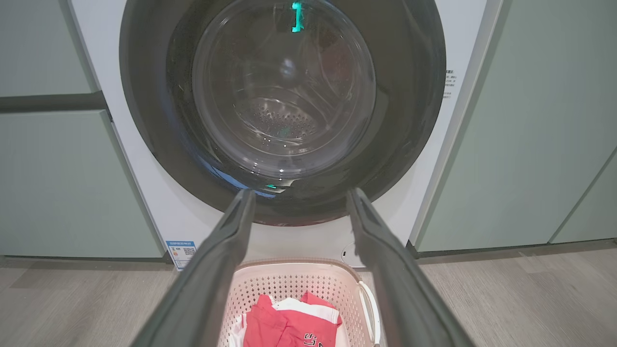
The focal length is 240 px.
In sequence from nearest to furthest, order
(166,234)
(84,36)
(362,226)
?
(362,226) < (84,36) < (166,234)

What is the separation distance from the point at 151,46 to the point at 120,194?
328 mm

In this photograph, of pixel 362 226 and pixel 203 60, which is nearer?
pixel 362 226

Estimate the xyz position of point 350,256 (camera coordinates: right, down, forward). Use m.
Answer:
(0.112, 0.234, 0.619)

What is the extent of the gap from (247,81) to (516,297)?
2.802ft

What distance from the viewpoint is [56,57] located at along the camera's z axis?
34.4 centimetres

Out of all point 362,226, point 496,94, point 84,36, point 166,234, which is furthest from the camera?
point 166,234

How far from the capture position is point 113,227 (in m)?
0.540

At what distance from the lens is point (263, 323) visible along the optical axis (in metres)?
0.448

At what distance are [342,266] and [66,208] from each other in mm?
621

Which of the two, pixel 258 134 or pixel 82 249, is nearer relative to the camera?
pixel 258 134

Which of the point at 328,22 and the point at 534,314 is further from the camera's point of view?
the point at 534,314

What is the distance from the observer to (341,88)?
406 mm

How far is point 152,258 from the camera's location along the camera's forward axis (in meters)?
0.625

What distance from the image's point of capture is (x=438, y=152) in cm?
46.4

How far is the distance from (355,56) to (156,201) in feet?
1.595

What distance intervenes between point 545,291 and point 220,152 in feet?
3.028

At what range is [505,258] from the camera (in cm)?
71.9

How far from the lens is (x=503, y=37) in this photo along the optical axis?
1.187 feet

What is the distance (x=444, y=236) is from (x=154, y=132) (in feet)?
2.234

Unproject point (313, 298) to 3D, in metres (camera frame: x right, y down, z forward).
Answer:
(0.015, 0.305, 0.546)

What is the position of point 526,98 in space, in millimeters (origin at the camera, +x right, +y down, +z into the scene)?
(400, -124, 417)

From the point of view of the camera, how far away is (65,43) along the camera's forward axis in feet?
1.098
